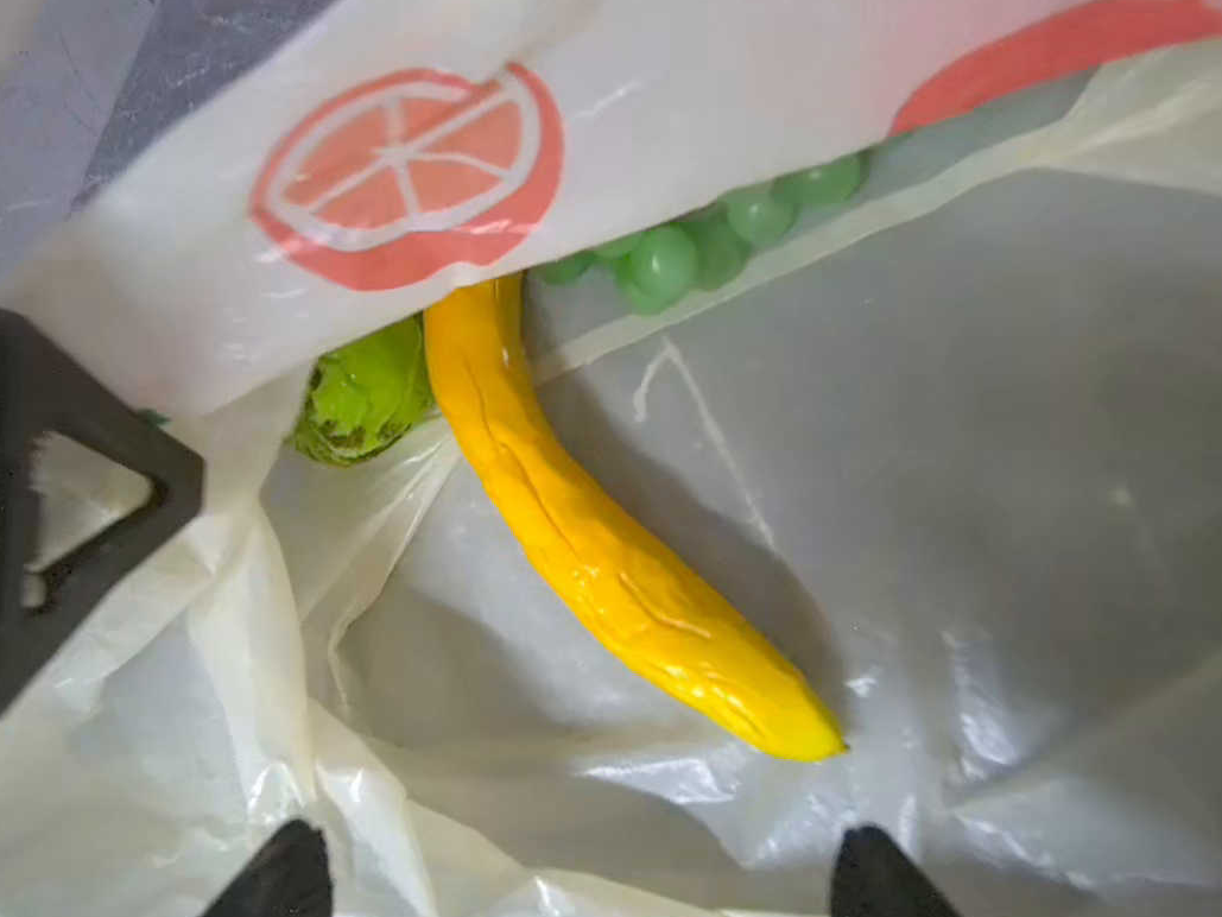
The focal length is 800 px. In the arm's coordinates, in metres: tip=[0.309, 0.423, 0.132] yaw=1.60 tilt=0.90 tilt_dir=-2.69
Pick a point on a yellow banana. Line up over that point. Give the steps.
Yellow banana: at (644, 602)
Going straight down, the gripper lands at: (794, 769)
Offset right in the image ≈ -0.026 m
Offset up in the image ≈ 0.036 m
Image right, in the arm's axes = (cos(yaw), sin(yaw)) = (cos(1.60), sin(1.60)) = (-0.029, 1.000)
Image up, in the arm's axes = (-sin(yaw), cos(yaw)) = (-1.000, -0.029)
Move = offset right × image right + offset up × image up = -0.026 × (-0.029, 1.000) + 0.036 × (-1.000, -0.029) = (-0.035, -0.027) m
Goal = tip + move = (0.309, 0.423) + (-0.035, -0.027) = (0.274, 0.396) m
Distance to move = √((-0.035)² + (-0.027)²) = 0.044 m
Lined up before the move (within 0.02 m)? 0.044 ≥ 0.02, so no
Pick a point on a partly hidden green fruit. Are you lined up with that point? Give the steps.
Partly hidden green fruit: at (659, 266)
Going straight down, the gripper lands at: (794, 769)
Offset right in the image ≈ -0.018 m
Offset up in the image ≈ 0.115 m
Image right, in the arm's axes = (cos(yaw), sin(yaw)) = (cos(1.60), sin(1.60)) = (-0.029, 1.000)
Image up, in the arm's axes = (-sin(yaw), cos(yaw)) = (-1.000, -0.029)
Move = offset right × image right + offset up × image up = -0.018 × (-0.029, 1.000) + 0.115 × (-1.000, -0.029) = (-0.114, -0.021) m
Goal = tip + move = (0.309, 0.423) + (-0.114, -0.021) = (0.195, 0.402) m
Distance to move = √((-0.114)² + (-0.021)²) = 0.116 m
Lined up (within 0.02 m)? 0.116 ≥ 0.02, so no
